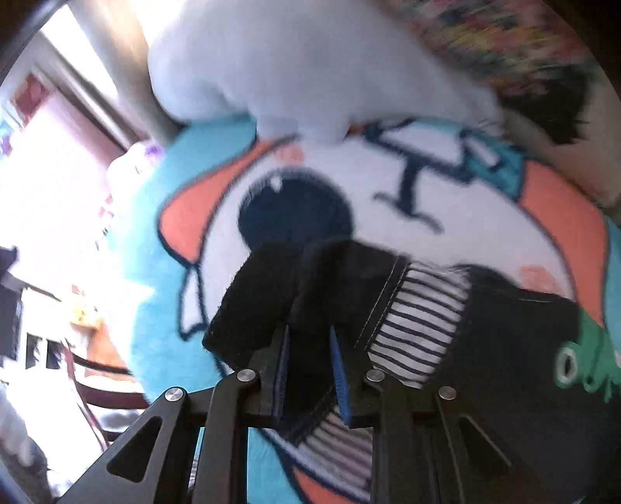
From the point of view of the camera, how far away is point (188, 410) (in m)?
0.060

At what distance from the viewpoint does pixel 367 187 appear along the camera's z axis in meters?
0.171

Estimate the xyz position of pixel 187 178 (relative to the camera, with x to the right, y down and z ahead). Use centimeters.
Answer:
(-13.6, -9.3, 23.4)

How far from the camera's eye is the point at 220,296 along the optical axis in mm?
165

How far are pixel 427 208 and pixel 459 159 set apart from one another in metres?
0.063

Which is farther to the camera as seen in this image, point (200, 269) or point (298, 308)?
point (200, 269)

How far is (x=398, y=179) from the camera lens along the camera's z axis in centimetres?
16.6

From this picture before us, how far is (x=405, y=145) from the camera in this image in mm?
176

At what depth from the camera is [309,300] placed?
115 millimetres

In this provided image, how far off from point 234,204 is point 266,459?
20.1 centimetres

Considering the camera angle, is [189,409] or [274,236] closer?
[189,409]

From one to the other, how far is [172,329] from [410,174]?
227mm

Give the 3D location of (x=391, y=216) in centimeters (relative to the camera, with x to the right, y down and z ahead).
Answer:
(5.9, -3.1, 15.7)

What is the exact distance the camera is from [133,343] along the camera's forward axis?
174 millimetres

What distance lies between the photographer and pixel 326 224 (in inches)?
6.58

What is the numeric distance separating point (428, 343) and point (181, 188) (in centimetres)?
26.7

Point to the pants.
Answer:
(505, 349)

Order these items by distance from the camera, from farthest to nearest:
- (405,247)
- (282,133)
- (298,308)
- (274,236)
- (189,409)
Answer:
(282,133) > (274,236) > (405,247) > (298,308) > (189,409)
